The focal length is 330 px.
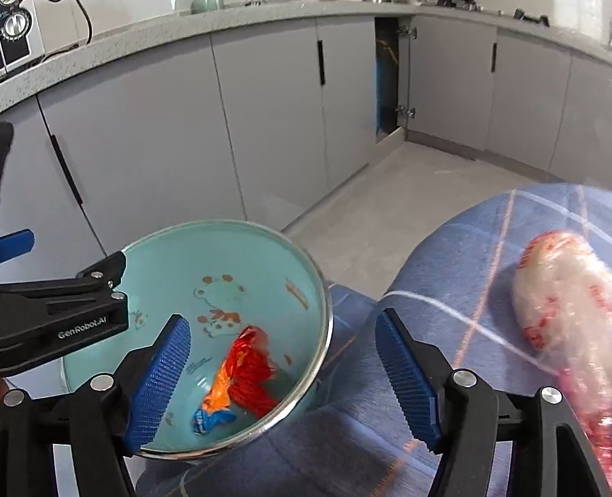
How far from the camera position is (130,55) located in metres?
0.46

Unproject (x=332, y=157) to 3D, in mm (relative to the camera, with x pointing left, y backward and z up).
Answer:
(-98, -1166, 333)

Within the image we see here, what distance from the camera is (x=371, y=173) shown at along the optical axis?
58.27 inches

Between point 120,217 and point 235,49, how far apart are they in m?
0.46

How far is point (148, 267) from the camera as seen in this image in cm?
30.0

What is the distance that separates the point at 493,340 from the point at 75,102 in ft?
2.11

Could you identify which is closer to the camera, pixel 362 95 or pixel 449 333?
pixel 449 333

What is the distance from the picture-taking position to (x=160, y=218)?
0.68 meters

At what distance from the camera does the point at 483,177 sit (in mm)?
1426

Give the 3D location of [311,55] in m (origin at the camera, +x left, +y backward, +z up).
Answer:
(-0.027, -0.850, 0.569)

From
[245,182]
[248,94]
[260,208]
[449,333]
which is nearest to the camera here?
[449,333]

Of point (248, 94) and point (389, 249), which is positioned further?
point (389, 249)

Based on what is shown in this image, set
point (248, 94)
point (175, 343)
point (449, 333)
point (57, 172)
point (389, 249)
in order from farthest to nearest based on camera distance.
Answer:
point (389, 249) > point (248, 94) > point (57, 172) > point (449, 333) > point (175, 343)

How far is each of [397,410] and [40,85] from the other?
0.60 m

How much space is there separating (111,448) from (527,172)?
1.84 m

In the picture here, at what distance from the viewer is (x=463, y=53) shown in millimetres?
1225

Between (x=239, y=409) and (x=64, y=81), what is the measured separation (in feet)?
1.89

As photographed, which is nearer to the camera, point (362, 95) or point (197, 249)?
point (197, 249)

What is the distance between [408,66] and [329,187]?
2.831ft

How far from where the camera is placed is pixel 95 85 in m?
0.43

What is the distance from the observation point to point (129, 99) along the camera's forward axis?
0.51 meters

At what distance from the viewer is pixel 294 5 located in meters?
0.69

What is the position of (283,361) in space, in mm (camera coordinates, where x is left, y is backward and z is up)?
(26, -387, -139)
